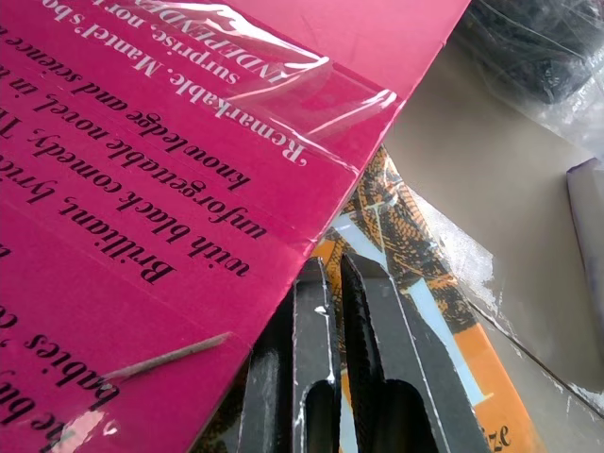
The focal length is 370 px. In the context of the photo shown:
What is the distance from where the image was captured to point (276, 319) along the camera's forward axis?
7.2cm

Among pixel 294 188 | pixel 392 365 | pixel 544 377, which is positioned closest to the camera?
pixel 392 365

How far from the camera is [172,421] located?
61 millimetres

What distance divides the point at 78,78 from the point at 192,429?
8.0 centimetres

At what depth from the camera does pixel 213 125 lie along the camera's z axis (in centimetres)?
8.5

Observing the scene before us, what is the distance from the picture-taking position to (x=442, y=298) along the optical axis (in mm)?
112

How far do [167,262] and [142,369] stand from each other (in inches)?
0.76

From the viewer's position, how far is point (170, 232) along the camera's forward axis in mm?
74

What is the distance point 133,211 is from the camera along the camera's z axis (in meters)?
0.075

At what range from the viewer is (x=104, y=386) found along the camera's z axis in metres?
0.062

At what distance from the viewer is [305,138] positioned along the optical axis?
87 millimetres

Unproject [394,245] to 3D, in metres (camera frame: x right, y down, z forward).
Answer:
(0.030, 0.006, 0.114)

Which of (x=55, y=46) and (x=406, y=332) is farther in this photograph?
(x=55, y=46)

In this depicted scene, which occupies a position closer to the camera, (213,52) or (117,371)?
(117,371)

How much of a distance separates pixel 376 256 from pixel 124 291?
0.233ft

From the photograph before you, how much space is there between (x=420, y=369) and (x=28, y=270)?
0.234 ft

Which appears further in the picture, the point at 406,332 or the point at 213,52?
the point at 213,52

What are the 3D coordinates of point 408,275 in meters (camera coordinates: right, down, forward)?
(0.034, 0.015, 0.114)

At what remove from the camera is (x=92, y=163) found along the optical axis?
7.8cm

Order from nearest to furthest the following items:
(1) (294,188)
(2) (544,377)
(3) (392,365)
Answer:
(3) (392,365) < (1) (294,188) < (2) (544,377)

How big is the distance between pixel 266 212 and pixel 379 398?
0.041m

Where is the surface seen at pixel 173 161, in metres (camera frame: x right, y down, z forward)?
(-0.027, -0.014, 0.080)

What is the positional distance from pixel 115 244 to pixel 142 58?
0.160 feet
